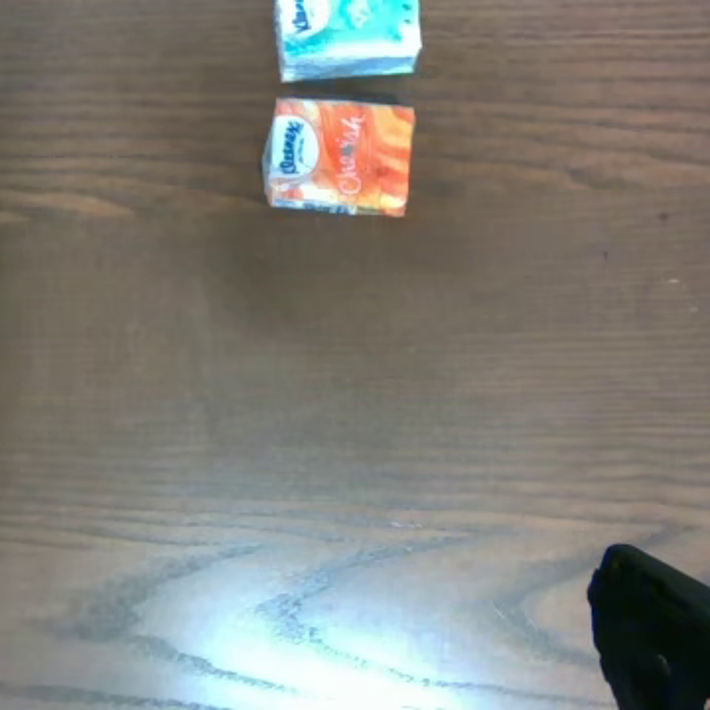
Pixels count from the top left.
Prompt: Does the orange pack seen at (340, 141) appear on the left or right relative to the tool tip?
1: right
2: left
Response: 1

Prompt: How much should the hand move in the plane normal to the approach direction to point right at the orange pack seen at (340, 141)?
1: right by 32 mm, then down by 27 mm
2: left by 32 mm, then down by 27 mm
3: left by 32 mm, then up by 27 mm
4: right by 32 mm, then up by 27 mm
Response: 4

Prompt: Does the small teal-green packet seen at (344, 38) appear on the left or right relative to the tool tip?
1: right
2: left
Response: 1

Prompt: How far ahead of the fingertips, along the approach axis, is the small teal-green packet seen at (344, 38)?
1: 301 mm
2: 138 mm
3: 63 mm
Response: 1

